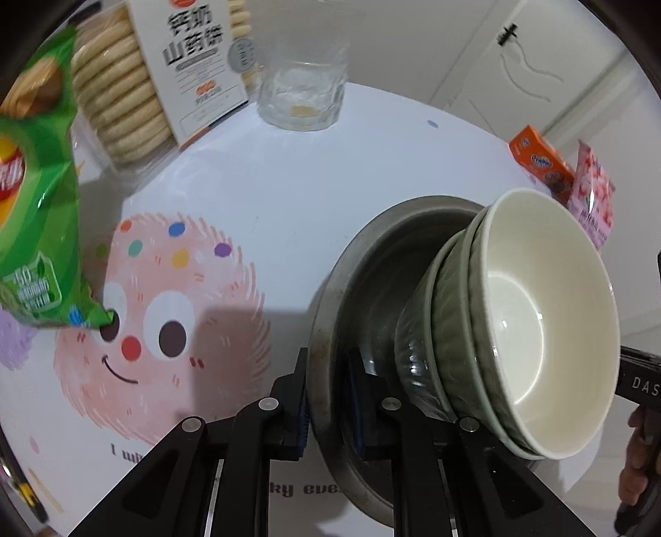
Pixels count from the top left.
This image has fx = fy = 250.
> Please compute the straight-line distance between the spot at pixel (362, 224) and the spot at pixel (474, 170). (Unit: inches)
~6.8in
> Tell me how far into the scene the spot at pixel (474, 170) sits, measured from the camera. (Unit: inches)
~9.1in
> Can you measure the spot at pixel (294, 98) to the spot at pixel (141, 236)? (Unit: inches)
~6.1in
> Of the spot at pixel (494, 131) and the spot at pixel (362, 224), which sits deeper in the scene?
the spot at pixel (494, 131)
> I'm trying to figure out if the spot at pixel (294, 98) or the spot at pixel (382, 362) is closer to the camera. Which?
the spot at pixel (382, 362)
> How far is the spot at pixel (141, 236) from where the picture was taken? (Unit: inches)
~5.4in
> Report the depth value at the spot at pixel (148, 367). (Unit: inches)
~4.7in
